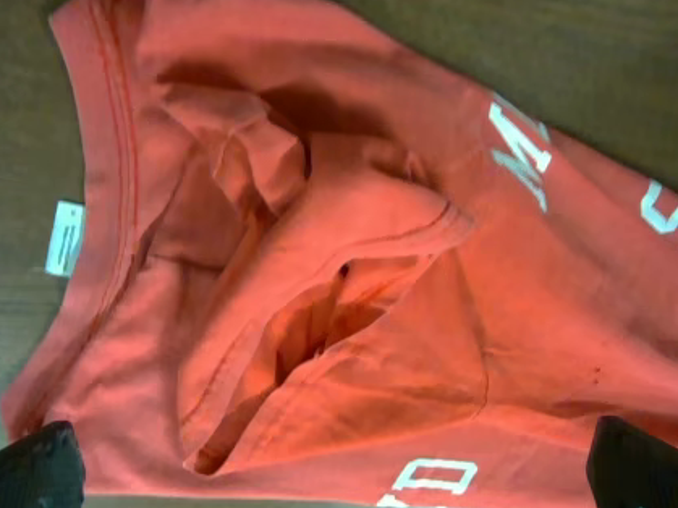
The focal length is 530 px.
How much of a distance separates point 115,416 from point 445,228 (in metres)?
0.18

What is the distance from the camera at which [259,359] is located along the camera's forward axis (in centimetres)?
25.4

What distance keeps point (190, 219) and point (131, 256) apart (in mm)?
32

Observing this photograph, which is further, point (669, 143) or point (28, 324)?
point (669, 143)

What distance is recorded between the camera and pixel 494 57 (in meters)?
0.26

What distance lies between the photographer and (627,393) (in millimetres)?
303

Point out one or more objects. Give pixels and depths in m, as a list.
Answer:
- neck label [63, 235]: 0.237 m

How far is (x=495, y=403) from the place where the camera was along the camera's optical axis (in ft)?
0.92

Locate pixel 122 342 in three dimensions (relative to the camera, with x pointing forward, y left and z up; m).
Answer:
(0.245, 0.101, -0.041)

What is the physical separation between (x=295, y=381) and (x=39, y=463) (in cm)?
17.8

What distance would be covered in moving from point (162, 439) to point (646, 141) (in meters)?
0.29

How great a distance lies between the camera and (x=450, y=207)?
0.672 feet

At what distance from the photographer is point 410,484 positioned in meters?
0.28

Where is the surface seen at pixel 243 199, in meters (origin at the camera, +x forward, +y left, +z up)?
(0.217, 0.039, 0.022)

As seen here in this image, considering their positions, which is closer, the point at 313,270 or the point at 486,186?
the point at 313,270

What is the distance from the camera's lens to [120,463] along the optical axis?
254 mm

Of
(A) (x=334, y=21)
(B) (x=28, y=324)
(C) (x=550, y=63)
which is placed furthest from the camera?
(C) (x=550, y=63)

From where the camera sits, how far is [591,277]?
27.3 cm
